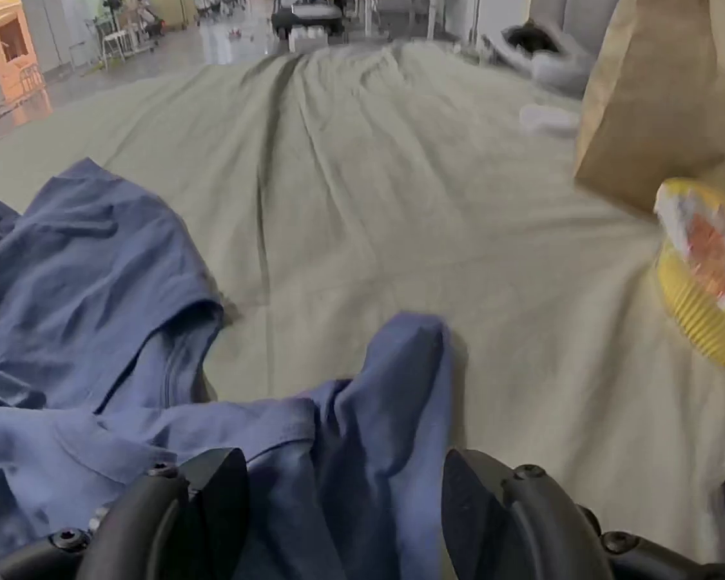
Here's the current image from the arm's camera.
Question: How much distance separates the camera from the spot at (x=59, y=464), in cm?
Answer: Roughly 11.9 centimetres

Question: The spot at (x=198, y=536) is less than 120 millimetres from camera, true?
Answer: Yes

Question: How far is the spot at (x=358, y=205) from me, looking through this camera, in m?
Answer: Roughly 0.284 metres

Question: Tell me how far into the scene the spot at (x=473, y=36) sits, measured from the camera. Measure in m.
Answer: Roughly 2.767 metres

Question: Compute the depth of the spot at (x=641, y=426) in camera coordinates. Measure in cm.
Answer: Roughly 15.9 centimetres

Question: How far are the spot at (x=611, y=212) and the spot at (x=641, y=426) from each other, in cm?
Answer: Roughly 21.5 centimetres

